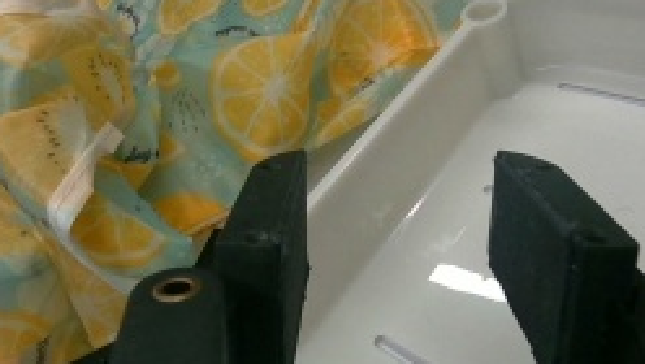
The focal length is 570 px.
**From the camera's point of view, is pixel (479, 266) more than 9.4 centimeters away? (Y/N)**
Y

